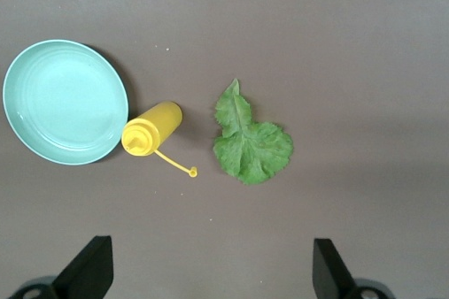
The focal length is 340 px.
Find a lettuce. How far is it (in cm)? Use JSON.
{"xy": [250, 141], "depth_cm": 54.4}
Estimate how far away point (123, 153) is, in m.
0.57
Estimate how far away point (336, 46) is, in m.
0.51
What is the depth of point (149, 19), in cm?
51.6
